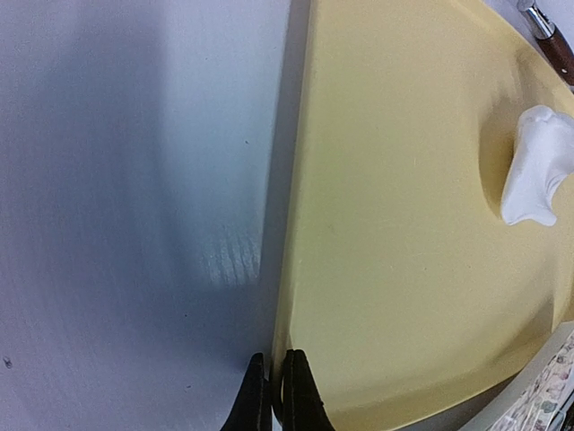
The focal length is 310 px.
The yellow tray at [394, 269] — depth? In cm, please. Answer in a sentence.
Measured from the camera, the yellow tray at [394, 269] is 11 centimetres away.
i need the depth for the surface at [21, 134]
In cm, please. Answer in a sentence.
The distance from the camera to the surface at [21, 134] is 7 centimetres.
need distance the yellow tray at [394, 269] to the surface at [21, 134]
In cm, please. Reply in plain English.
Straight-line distance, the yellow tray at [394, 269] to the surface at [21, 134]: 14 centimetres.
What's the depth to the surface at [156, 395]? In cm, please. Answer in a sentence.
The camera depth at the surface at [156, 395] is 9 centimetres.
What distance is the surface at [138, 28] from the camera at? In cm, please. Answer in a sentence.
The distance between the camera and the surface at [138, 28] comes out to 8 centimetres.
